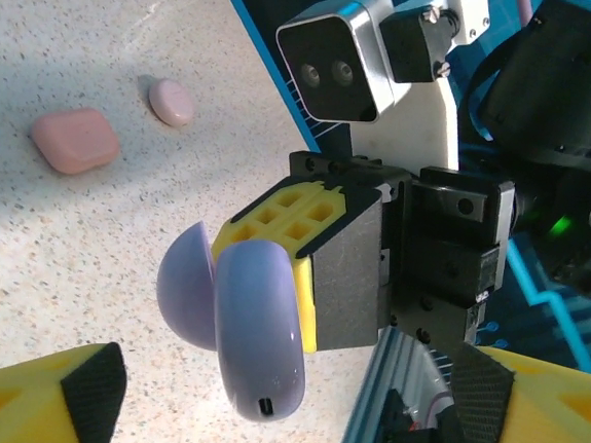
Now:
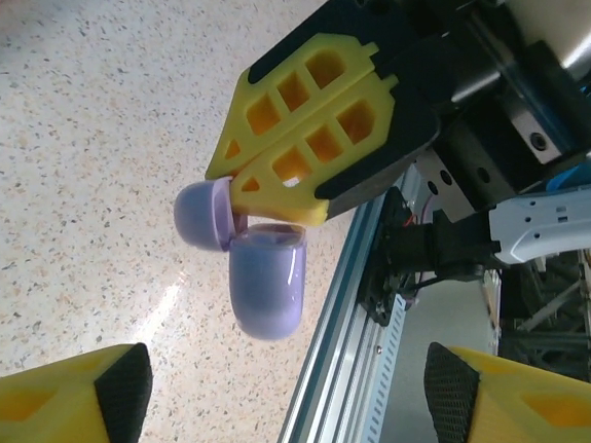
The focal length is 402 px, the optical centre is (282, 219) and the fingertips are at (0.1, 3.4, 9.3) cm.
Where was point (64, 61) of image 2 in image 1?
[122, 214]
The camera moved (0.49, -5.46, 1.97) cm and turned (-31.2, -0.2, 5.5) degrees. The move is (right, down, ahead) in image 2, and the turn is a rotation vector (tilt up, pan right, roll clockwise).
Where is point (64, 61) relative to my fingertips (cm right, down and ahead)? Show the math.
In image 1: (122, 214)
Lens distortion: small
Corrected for the turn = (122, 214) rotated by (31.2, 0.2, -5.5) degrees = (86, -11)
Shift in y = -11 - 61 = -72 px
Pixels from centre = -11 - 219 = -230 px
Depth = (focal length * move down - pixels from centre * move ahead) / shift = (402 * (-5.46) - (-230) * 1.97) / (-72) = (-2194.92 - (-453.1)) / (-72) = -1741.82 / (-72) = 24.2 cm
Right of the camera ~ -13.3 cm
Down from the camera ~ -9.7 cm
Offset = (right, down, depth) - fingertips = (-13.3, -9.7, 24.2) - (0.1, 3.4, 9.3) = (-13.4, -13.1, 14.9) cm
Is that point where the fingertips would close? no
